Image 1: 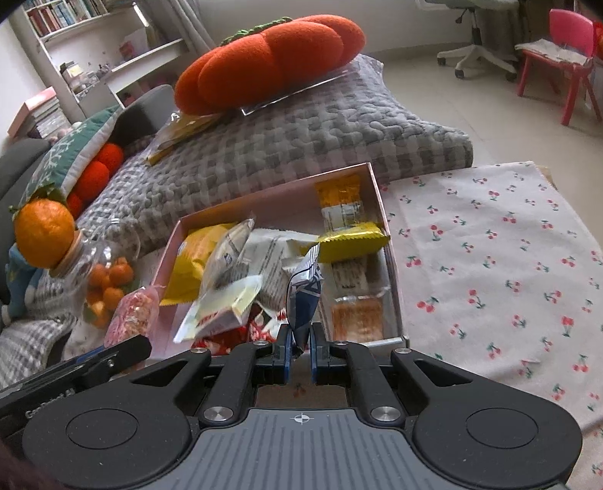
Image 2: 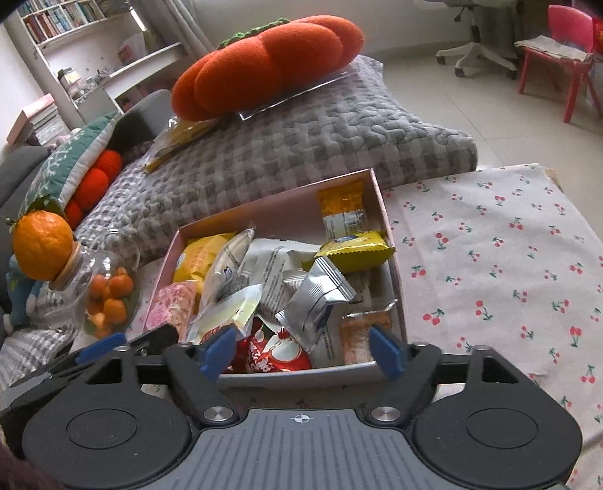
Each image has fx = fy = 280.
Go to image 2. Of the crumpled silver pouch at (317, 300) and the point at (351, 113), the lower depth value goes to the crumpled silver pouch at (317, 300).
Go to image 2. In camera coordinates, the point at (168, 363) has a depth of 77 millimeters.
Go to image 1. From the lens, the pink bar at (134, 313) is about 187 millimeters away.
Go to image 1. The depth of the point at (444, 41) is 1495 millimeters.
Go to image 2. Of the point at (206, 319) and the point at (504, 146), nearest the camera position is the point at (206, 319).
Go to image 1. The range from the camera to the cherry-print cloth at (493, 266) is 207 millimeters.
